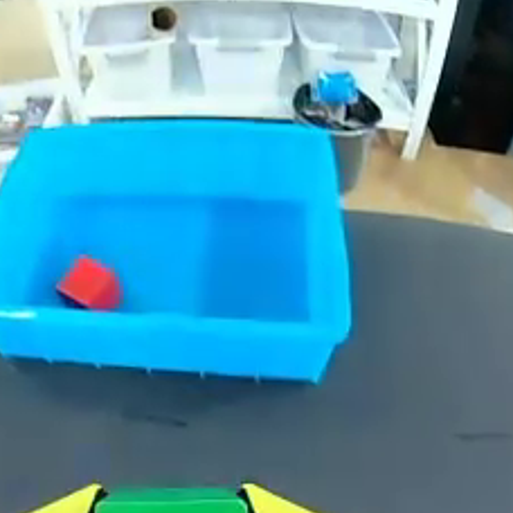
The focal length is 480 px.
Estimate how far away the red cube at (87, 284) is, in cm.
32.3
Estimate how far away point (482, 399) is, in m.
0.270
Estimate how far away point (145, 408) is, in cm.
28.9
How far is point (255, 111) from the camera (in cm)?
134.3
